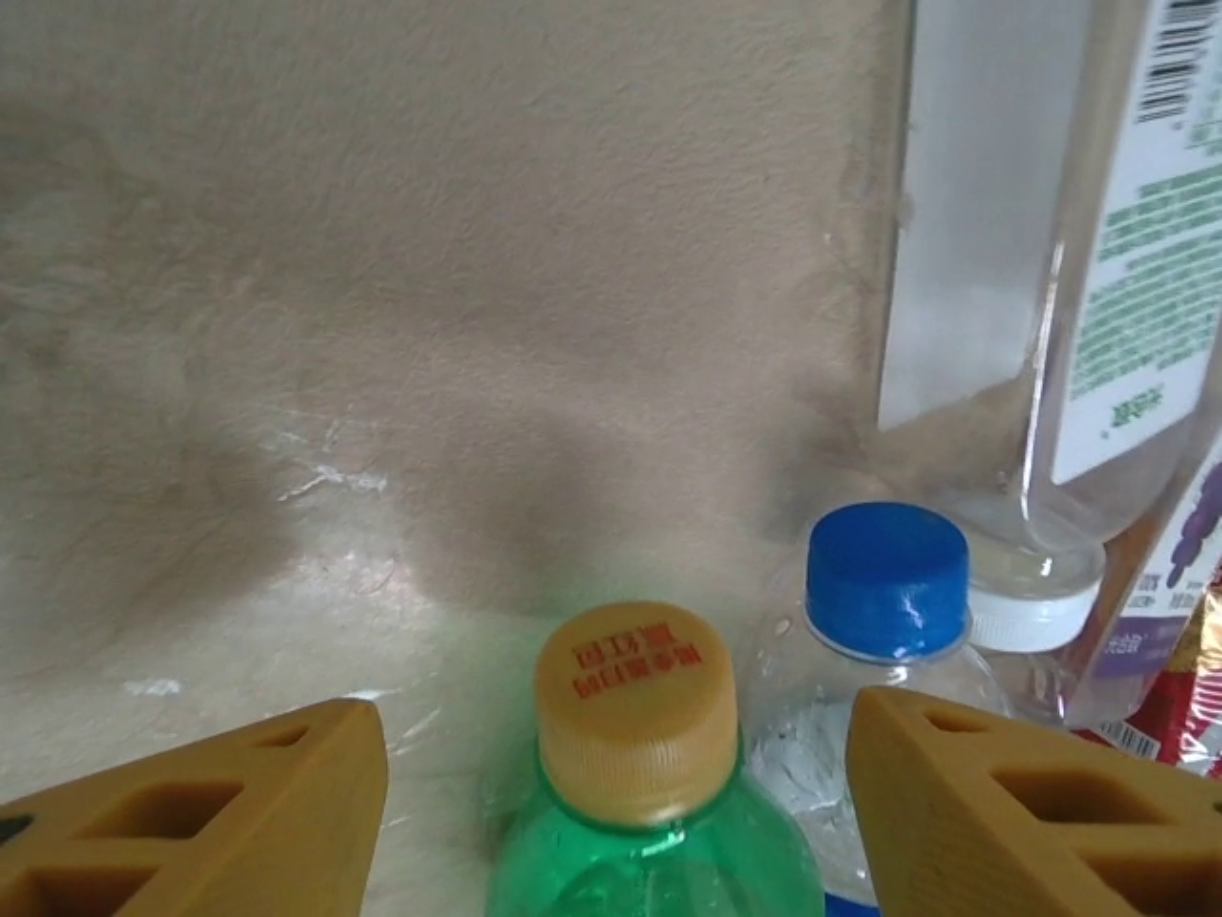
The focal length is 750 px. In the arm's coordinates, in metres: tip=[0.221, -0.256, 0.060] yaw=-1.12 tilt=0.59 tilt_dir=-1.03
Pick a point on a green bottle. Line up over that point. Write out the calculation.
Green bottle: pixel (638, 841)
Going straight down, the gripper lands at: (469, 572)
Gap right in the image: about 0.006 m
Gap up in the image: about -0.026 m
Image right, in the arm's axes = (cos(yaw), sin(yaw)) = (cos(-1.12), sin(-1.12)) = (0.436, -0.900)
Image up, in the arm's axes = (-sin(yaw), cos(yaw)) = (0.900, 0.436)
Move = gap right * image right + gap up * image up = 0.006 * (0.436, -0.900) + (-0.026) * (0.900, 0.436) = (-0.021, -0.017) m
Target = tip + move = (0.221, -0.256) + (-0.021, -0.017) = (0.200, -0.273) m
Distance to move = sqrt((-0.021)^2 + (-0.017)^2) = 0.027 m
Lined up before the move (within 0.02 m)? 0.027 >= 0.02, so no
